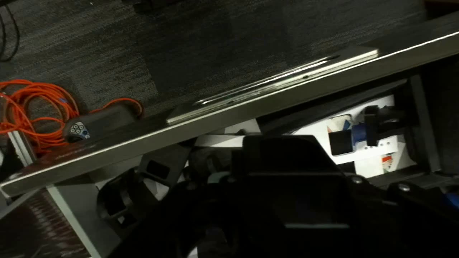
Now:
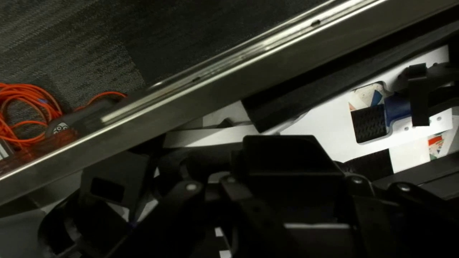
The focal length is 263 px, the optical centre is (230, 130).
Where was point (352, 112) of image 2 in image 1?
[329, 133]
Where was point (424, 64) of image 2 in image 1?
[376, 106]
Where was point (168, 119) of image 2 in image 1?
[213, 125]
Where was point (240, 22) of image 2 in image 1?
[249, 49]
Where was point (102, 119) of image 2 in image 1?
[167, 121]
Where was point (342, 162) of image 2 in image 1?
hidden
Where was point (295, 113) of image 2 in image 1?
[290, 129]
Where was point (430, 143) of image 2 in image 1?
[383, 160]
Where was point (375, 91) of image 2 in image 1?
[346, 120]
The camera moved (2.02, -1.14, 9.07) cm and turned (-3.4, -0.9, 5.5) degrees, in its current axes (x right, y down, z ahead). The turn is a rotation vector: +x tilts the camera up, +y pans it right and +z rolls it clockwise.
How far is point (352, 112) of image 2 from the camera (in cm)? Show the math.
Same point in image 1: (329, 133)
Lens distortion: small
Corrected for the turn = (329, 133) rotated by (3.4, 0.9, -5.5) degrees = (333, 108)
Shift in x = 333 − 352 = -19 px
Pixels from centre = 333 − 230 = 103 px
Depth = (focal length × move right − pixels from centre × move ahead) / shift = (263 × 2.02 − 103 × 9.07) / (-19) = (531.26 − 934.21) / (-19) = -402.95 / (-19) = 21.2 cm
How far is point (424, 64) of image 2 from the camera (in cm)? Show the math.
Same point in image 1: (376, 106)
Lens distortion: small
Corrected for the turn = (376, 106) rotated by (3.4, 0.9, -5.5) degrees = (379, 76)
Shift in x = 379 − 424 = -45 px
Pixels from centre = 379 − 230 = 149 px
Depth = (focal length × move right − pixels from centre × move ahead) / shift = (263 × 2.02 − 149 × 9.07) / (-45) = (531.26 − 1351.43) / (-45) = -820.17 / (-45) = 18.2 cm
